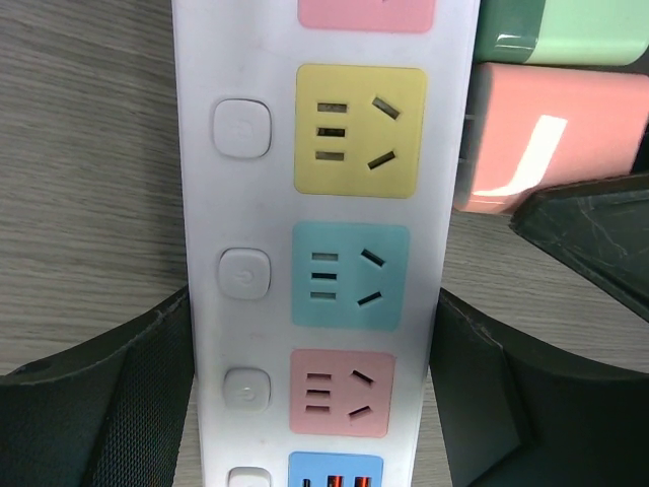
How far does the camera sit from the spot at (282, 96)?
about 10 cm
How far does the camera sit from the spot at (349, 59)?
about 10 cm
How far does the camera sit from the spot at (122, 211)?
about 14 cm
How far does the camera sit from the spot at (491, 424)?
about 9 cm
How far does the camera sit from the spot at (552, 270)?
about 21 cm
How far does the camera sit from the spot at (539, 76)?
about 10 cm
